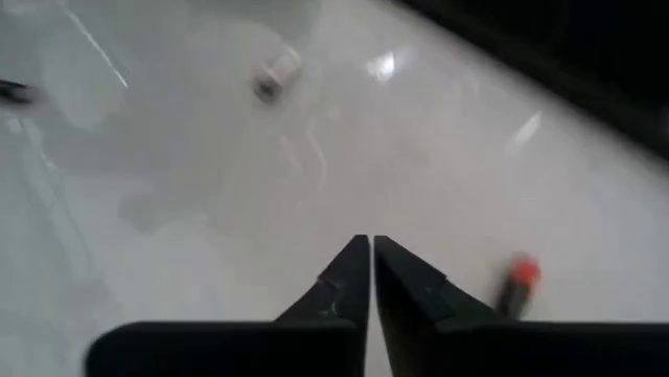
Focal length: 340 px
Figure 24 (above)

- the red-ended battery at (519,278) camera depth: 19 cm.
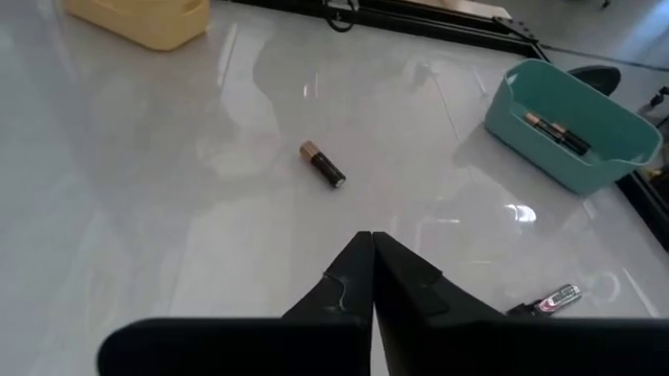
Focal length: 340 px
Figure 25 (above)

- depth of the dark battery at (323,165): 29 cm.
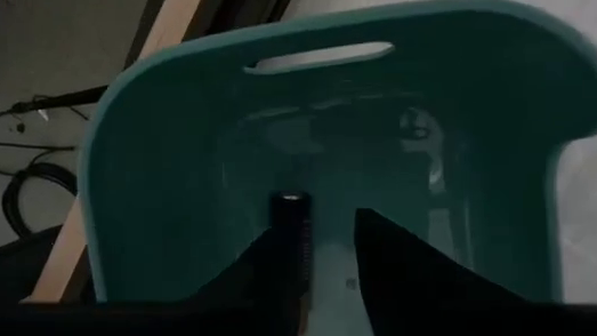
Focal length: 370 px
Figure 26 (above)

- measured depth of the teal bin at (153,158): 10 cm.
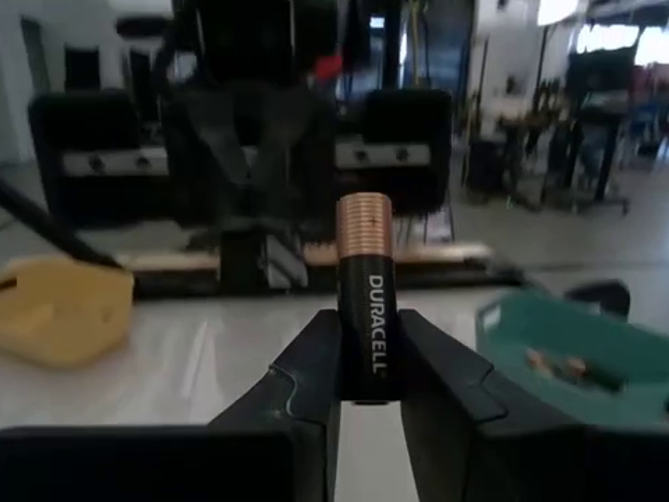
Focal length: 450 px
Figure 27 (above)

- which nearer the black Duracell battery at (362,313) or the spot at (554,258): The black Duracell battery at (362,313).
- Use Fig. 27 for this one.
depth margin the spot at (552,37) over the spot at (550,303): 428 cm.
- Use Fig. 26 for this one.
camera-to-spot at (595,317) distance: 4 cm.
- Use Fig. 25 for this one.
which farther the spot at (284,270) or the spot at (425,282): The spot at (284,270).
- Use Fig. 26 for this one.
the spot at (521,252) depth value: 10 cm.
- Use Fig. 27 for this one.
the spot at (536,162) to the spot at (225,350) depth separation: 420 cm.
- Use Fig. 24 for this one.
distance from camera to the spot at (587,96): 27 cm.
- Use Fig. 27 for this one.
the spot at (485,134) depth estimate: 483 cm.
